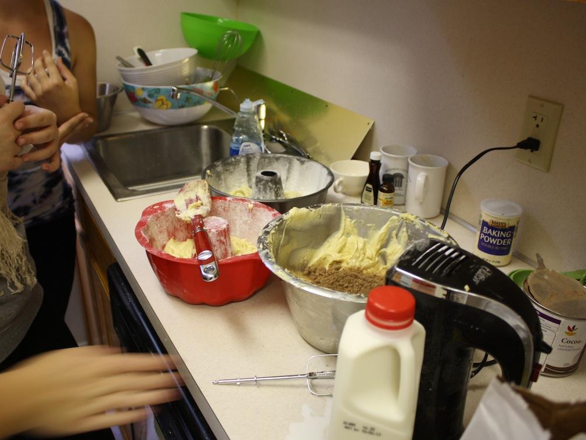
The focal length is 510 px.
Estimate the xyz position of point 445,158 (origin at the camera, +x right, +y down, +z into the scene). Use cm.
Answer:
(36, -15, 121)

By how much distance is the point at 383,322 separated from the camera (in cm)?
48

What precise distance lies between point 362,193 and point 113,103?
96 centimetres

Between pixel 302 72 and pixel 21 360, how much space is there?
3.78ft

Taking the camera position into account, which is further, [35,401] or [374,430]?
[35,401]

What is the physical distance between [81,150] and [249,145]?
1.94ft

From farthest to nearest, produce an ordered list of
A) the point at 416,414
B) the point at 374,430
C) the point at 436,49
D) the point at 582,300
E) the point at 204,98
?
the point at 204,98 > the point at 436,49 > the point at 582,300 > the point at 416,414 > the point at 374,430

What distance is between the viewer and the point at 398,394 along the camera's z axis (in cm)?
51

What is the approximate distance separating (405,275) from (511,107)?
24.5 inches

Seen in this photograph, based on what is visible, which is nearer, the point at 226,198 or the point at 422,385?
the point at 422,385

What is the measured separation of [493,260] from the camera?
3.39 feet

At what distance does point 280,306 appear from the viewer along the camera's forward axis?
3.12 feet

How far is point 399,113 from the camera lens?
1.31m

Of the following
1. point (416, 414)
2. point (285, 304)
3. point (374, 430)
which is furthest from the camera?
point (285, 304)

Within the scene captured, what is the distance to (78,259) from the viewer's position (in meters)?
1.88

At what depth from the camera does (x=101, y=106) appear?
166cm

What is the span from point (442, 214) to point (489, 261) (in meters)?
0.25

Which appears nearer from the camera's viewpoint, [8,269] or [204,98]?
[8,269]

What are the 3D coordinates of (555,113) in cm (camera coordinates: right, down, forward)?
(48, -19, 93)

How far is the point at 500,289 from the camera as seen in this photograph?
1.79 feet

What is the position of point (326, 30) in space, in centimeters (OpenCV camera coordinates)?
(10, -56, 151)

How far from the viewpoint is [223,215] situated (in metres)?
1.09

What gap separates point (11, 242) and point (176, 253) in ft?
1.12
